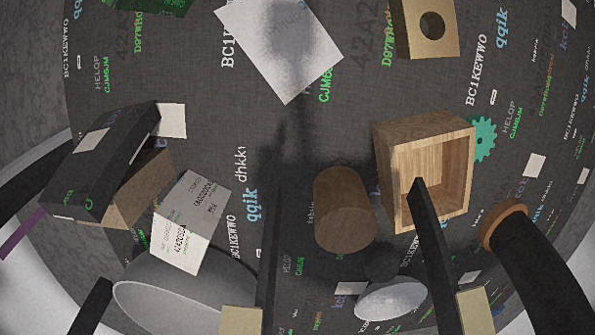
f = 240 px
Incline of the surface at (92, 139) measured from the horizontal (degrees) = 72°
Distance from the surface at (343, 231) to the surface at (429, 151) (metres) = 0.12 m
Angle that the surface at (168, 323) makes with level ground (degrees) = 82°
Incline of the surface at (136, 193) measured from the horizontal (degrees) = 90°
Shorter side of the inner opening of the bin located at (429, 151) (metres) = 0.06 m
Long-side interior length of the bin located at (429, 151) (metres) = 0.07 m
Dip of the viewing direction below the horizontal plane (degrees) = 62°
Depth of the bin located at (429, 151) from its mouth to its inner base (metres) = 0.05 m
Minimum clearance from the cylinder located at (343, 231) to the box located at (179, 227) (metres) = 0.08 m
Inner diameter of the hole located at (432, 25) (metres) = 0.02 m
